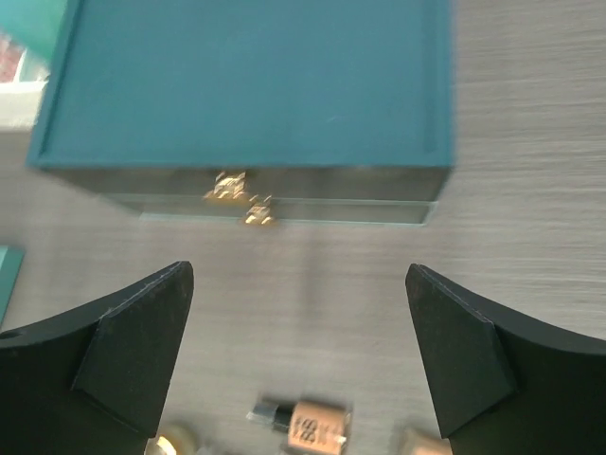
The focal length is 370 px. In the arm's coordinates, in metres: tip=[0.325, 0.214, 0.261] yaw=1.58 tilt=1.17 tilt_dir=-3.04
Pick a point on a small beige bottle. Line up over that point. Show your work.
Small beige bottle: pixel (307, 423)
Going straight down, the gripper lands at: (351, 311)
Offset right in the picture ~ -0.039 m
Offset up in the picture ~ -0.099 m
Picture right, in the arm's axes = (cos(yaw), sin(yaw)) = (cos(1.58), sin(1.58)) = (-0.009, 1.000)
Picture up, in the arm's axes = (-sin(yaw), cos(yaw)) = (-1.000, -0.009)
Move = offset right * picture right + offset up * picture up = -0.039 * (-0.009, 1.000) + (-0.099) * (-1.000, -0.009) = (0.099, -0.038) m
Goal = tip + move = (0.325, 0.214) + (0.099, -0.038) = (0.424, 0.176) m
Distance to move = sqrt(0.099**2 + (-0.038)**2) = 0.106 m
Lined up before the move (within 0.02 m)? 0.106 >= 0.02, so no
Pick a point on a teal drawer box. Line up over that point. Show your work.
Teal drawer box: pixel (247, 85)
Going straight down, the gripper lands at: (351, 311)
Offset right in the picture ~ -0.059 m
Offset up in the picture ~ 0.154 m
Picture right, in the arm's axes = (cos(yaw), sin(yaw)) = (cos(1.58), sin(1.58)) = (-0.009, 1.000)
Picture up, in the arm's axes = (-sin(yaw), cos(yaw)) = (-1.000, -0.009)
Move = offset right * picture right + offset up * picture up = -0.059 * (-0.009, 1.000) + 0.154 * (-1.000, -0.009) = (-0.153, -0.060) m
Goal = tip + move = (0.325, 0.214) + (-0.153, -0.060) = (0.172, 0.154) m
Distance to move = sqrt((-0.153)**2 + (-0.060)**2) = 0.164 m
Lined up before the move (within 0.02 m)? 0.164 >= 0.02, so no
